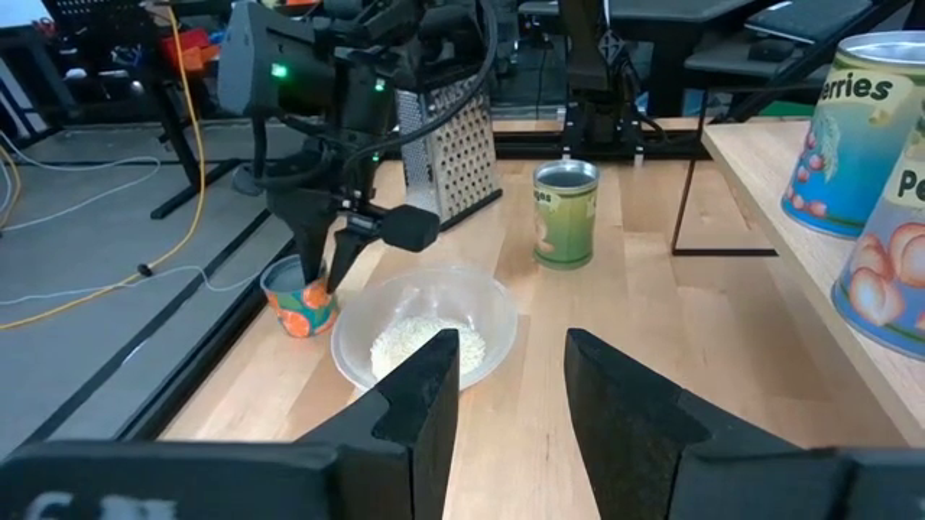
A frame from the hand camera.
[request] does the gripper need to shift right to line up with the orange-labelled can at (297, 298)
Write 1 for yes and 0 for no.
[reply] 0
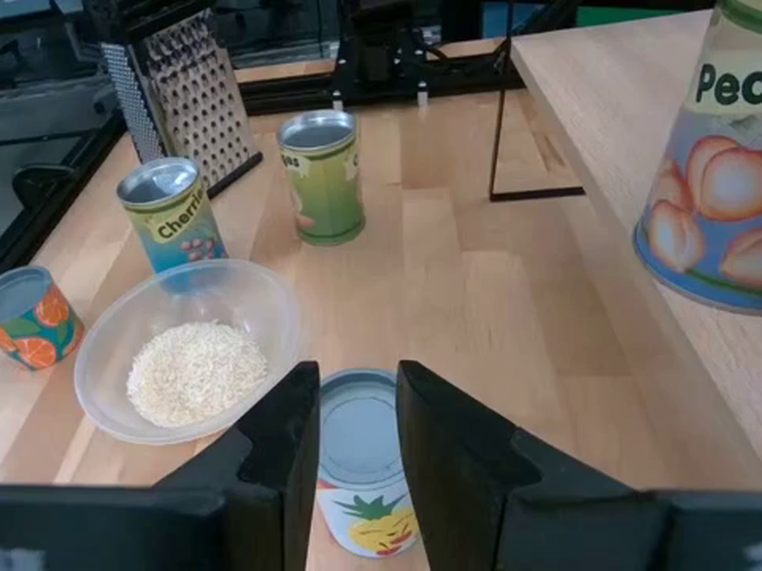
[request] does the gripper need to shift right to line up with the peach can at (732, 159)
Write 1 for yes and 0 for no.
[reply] 1
